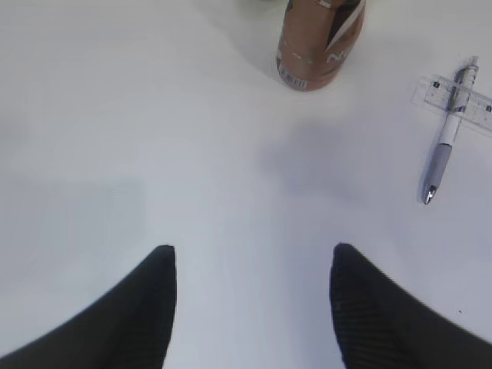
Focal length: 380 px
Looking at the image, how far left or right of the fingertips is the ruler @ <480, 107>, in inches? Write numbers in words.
Right: eight inches.
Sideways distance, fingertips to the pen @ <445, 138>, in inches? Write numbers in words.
Right: seven inches.
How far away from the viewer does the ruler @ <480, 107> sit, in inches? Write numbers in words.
Fourteen inches.
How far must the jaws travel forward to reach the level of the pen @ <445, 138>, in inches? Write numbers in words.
Nine inches.
